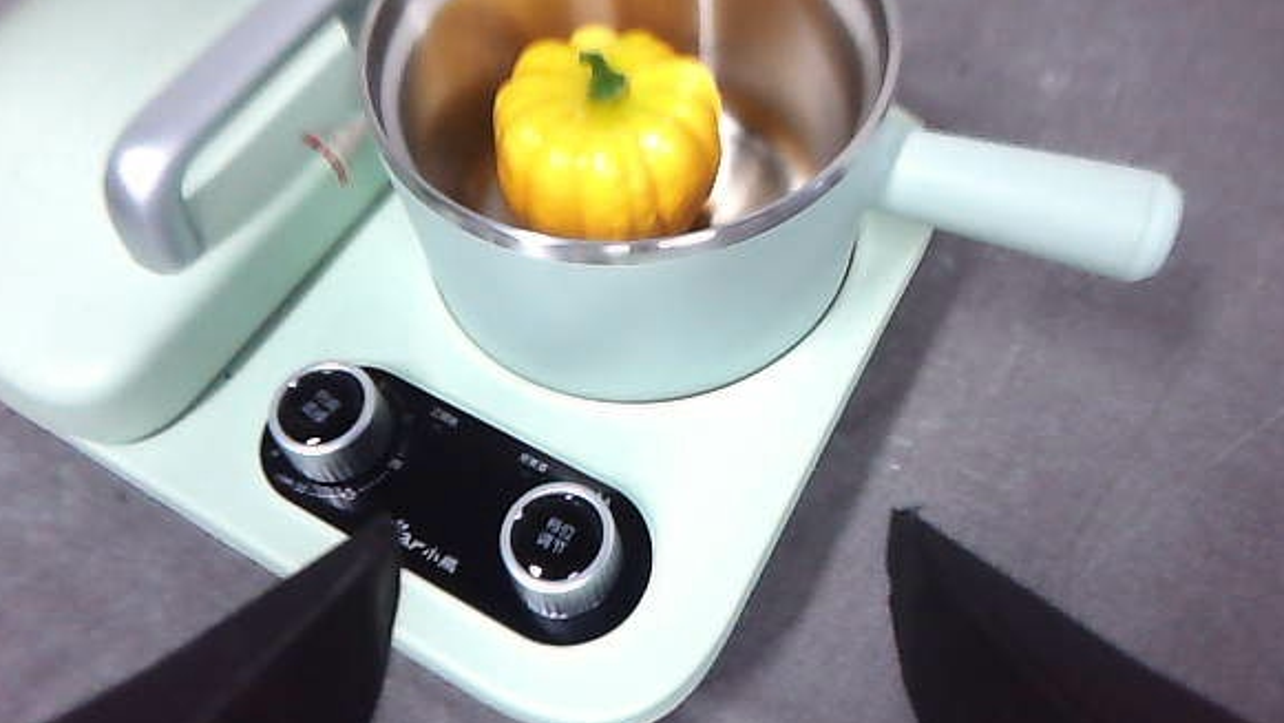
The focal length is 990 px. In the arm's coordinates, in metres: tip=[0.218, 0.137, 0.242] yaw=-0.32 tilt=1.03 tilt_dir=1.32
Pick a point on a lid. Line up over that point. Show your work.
Lid: at (38, 306)
Going straight down, the gripper lands: below the picture
Gap right in the picture ≈ -0.202 m
Gap up in the picture ≈ 0.139 m
Picture right, in the arm's axes = (cos(yaw), sin(yaw)) = (cos(-0.32), sin(-0.32)) = (0.949, -0.315)
Picture up, in the arm's axes = (-sin(yaw), cos(yaw)) = (0.315, 0.949)
Move = gap right × picture right + gap up × picture up = -0.202 × (0.949, -0.315) + 0.139 × (0.315, 0.949) = (-0.148, 0.196) m
Goal = tip + move = (0.218, 0.137) + (-0.148, 0.196) = (0.070, 0.333) m
Length of the move = √((-0.148)² + 0.196²) = 0.246 m
Lined up before moving (within 0.02 m)? 0.246 ≥ 0.02, so no
